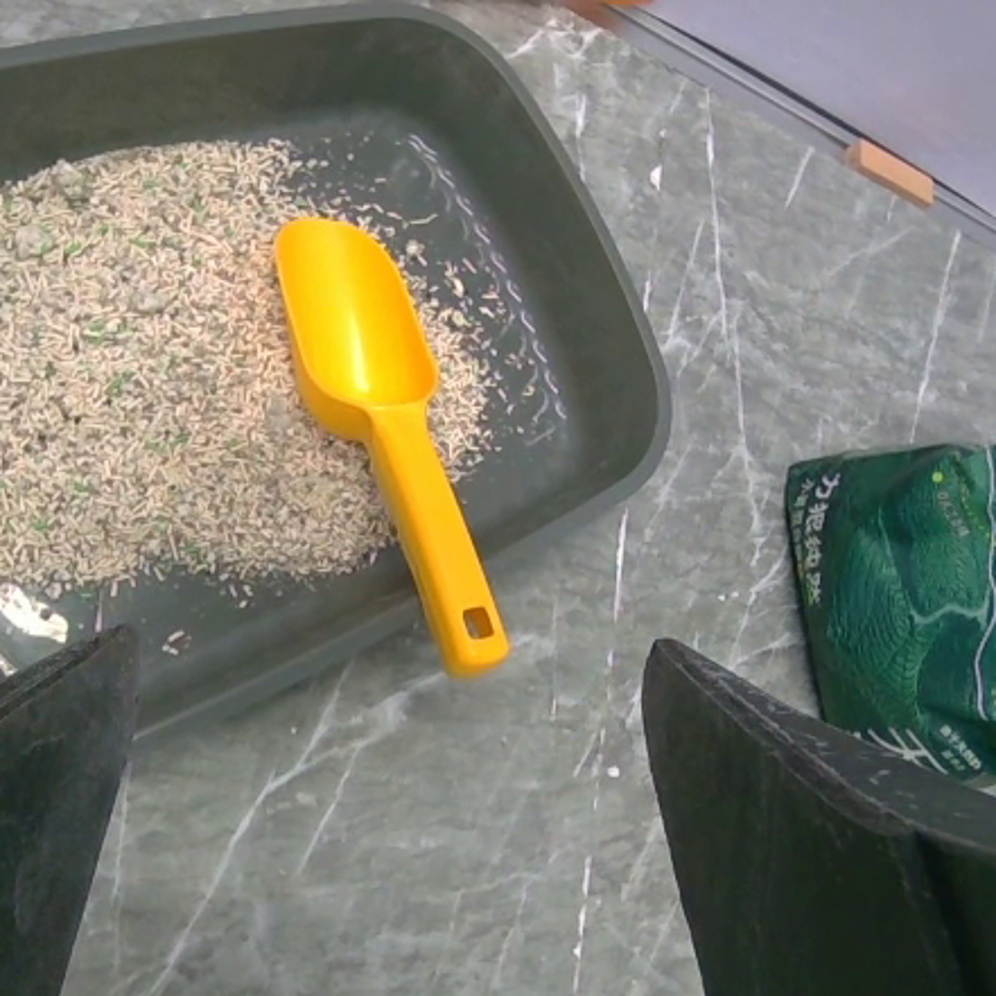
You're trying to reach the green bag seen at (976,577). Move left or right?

Right

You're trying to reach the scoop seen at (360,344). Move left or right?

Left

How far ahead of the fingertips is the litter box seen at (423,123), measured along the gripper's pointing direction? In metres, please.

0.379 metres

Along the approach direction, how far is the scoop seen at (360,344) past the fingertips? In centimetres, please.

22.4 centimetres

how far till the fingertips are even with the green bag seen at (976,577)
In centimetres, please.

17.9 centimetres

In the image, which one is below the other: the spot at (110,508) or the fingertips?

The fingertips

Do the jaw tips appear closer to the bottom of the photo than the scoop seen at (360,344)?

Yes

